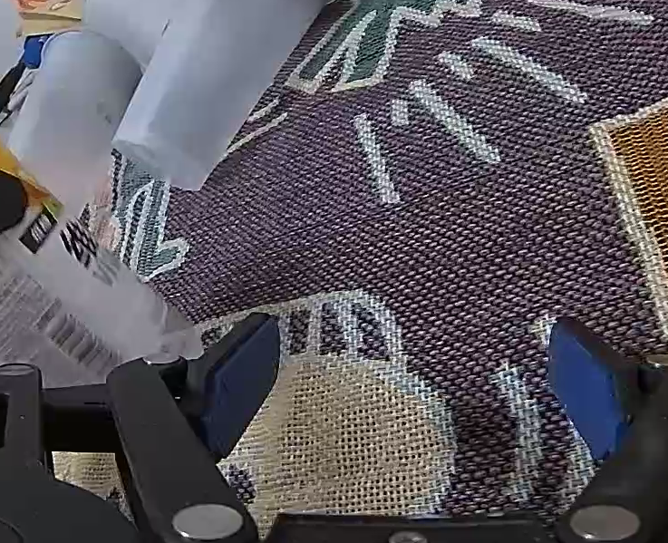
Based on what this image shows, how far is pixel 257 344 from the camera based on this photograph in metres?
0.13

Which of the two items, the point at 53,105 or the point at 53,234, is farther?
the point at 53,105

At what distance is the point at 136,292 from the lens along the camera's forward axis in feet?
0.70

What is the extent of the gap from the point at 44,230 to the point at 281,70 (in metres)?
0.21

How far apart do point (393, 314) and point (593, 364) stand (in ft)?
0.39

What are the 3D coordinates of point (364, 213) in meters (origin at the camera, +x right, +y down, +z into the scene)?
(0.012, -0.022, 0.257)

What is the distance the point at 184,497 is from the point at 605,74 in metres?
0.21

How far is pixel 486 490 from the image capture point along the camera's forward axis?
16.7cm

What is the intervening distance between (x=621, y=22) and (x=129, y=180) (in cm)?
29.8

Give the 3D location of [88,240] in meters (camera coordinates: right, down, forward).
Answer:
(-0.078, -0.008, 0.205)

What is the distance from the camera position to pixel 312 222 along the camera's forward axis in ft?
0.90

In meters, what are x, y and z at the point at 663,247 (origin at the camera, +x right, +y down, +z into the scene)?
(0.090, -0.004, 0.170)

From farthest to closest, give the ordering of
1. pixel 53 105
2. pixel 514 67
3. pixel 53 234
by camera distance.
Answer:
pixel 53 105 → pixel 514 67 → pixel 53 234

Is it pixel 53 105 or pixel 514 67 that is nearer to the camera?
pixel 514 67

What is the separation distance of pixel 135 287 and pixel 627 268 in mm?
151

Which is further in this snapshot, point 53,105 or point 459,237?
point 53,105

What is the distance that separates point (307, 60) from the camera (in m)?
0.35

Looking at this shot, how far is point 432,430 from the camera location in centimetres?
18.7

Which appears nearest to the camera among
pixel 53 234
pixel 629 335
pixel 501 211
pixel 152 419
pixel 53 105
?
pixel 152 419

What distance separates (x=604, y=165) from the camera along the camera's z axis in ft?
0.65

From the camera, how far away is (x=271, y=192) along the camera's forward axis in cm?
30.4

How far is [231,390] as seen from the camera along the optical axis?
11.2 centimetres

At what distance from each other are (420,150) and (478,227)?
0.178 ft
